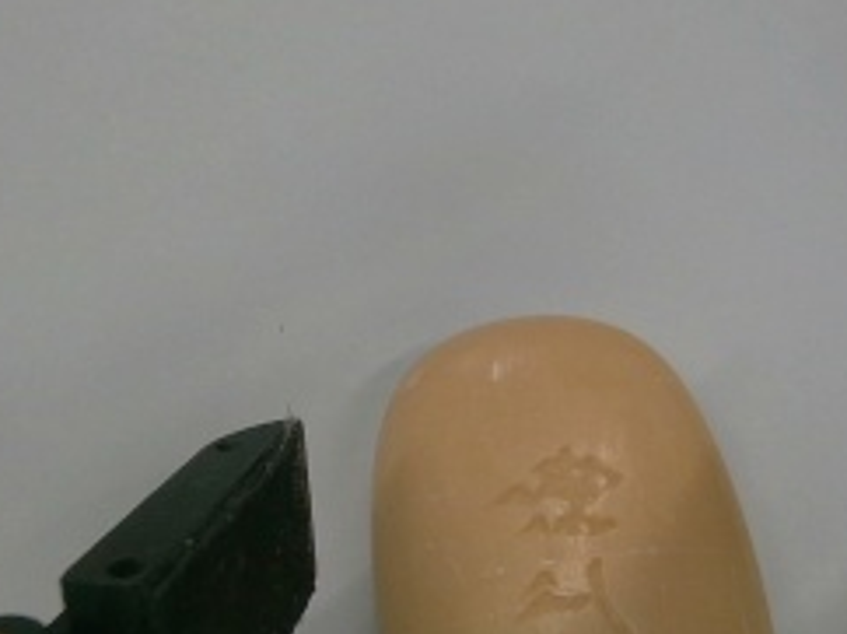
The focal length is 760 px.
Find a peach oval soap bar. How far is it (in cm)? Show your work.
Position in the image: (575, 611)
Edge pixels: (376, 577), (757, 577)
Size in the image = 757 - 376 = 381 px
Real size ≈ 5.7 cm
Depth = focal length · real size / size in the image = 760 · 5.7 / 381 = 11.4 cm
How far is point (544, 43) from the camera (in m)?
0.19
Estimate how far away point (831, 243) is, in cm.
16.7
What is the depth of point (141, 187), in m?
0.17
